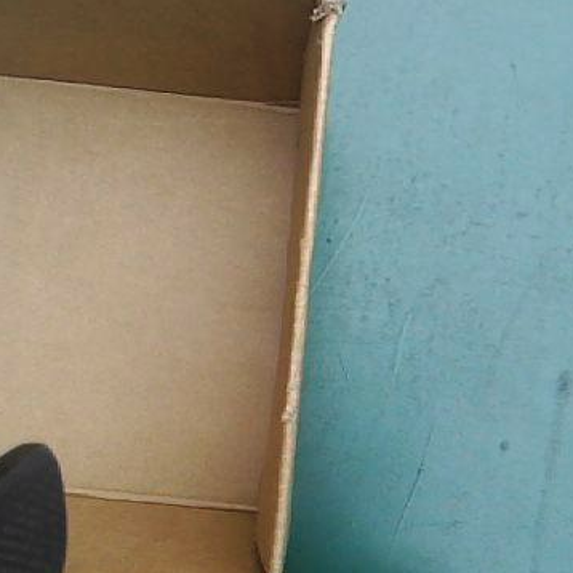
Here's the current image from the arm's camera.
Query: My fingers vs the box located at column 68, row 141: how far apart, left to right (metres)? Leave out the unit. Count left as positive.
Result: +0.116
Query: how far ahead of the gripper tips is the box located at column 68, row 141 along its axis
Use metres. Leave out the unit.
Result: 0.248
